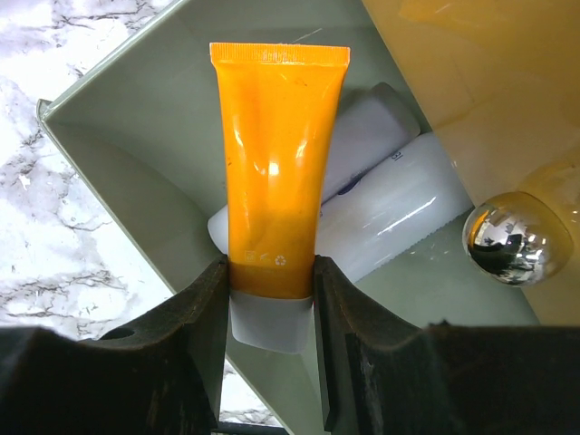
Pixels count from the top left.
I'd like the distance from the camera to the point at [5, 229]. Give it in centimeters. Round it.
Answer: Around 24 cm.
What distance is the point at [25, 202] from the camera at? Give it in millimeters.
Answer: 231 mm or so.
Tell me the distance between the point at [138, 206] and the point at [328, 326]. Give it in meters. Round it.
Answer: They're about 0.10 m apart.
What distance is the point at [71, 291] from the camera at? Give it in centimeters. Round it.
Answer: Maybe 25 cm.
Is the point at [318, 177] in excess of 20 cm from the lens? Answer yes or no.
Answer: No
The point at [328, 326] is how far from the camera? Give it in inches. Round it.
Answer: Approximately 4 in.
